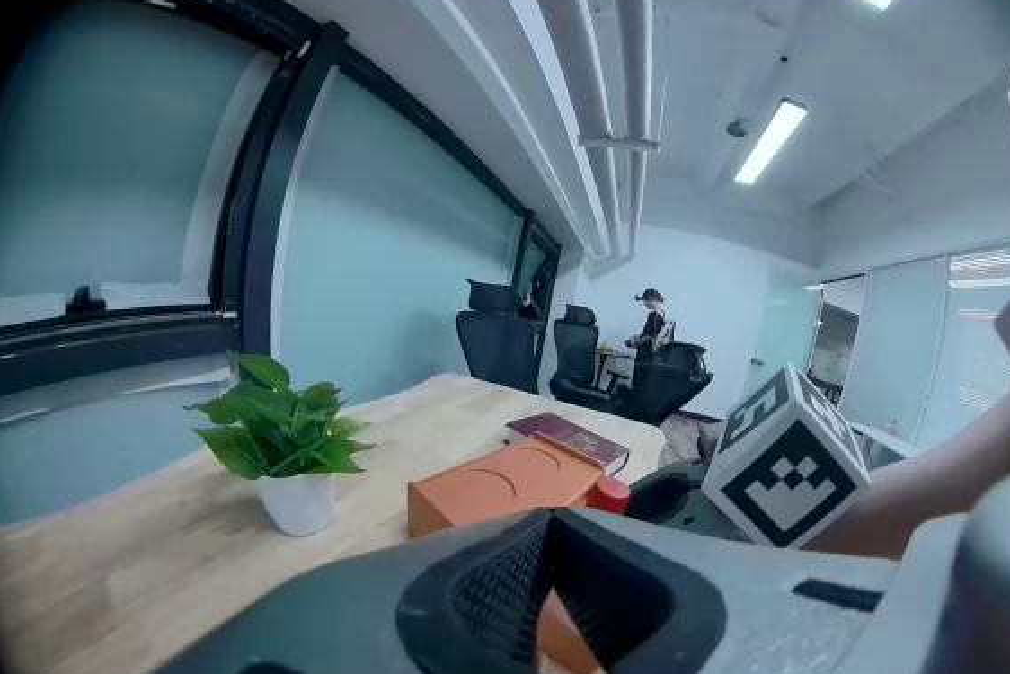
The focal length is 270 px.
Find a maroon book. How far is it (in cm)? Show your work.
Location: (604, 452)
Edge pixels: (511, 420), (628, 460)
Apparent span = √((628 − 511)² + (460 − 420)²) = 124 px
True span ≈ 25.9 cm
Distance from the camera = focal length × true span ÷ apparent span = 270 × 25.9 ÷ 124 = 56.4 cm
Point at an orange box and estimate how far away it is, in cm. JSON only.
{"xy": [532, 473], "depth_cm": 36.2}
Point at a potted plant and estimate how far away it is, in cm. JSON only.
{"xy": [297, 444], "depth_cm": 22.3}
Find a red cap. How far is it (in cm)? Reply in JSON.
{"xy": [608, 495], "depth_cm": 19.9}
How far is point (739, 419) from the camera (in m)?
0.147
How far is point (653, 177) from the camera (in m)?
3.108
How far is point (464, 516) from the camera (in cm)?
25.6
